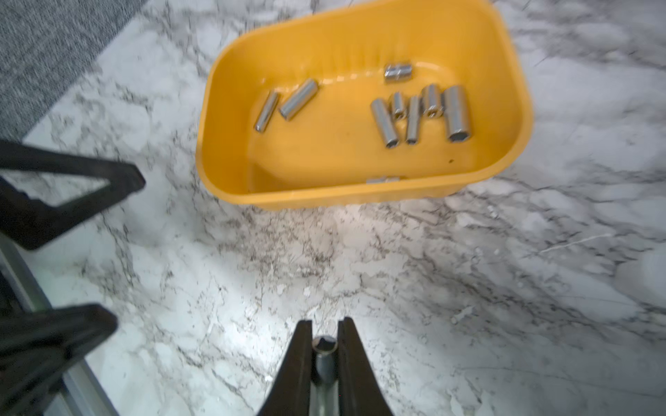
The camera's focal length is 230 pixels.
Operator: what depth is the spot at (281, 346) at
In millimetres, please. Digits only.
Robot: 198
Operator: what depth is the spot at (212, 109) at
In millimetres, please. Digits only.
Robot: 212
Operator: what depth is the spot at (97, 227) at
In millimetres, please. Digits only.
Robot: 277
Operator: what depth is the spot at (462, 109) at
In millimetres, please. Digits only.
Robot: 205
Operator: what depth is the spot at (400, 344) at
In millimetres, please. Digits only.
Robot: 182
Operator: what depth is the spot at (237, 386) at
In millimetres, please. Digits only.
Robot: 195
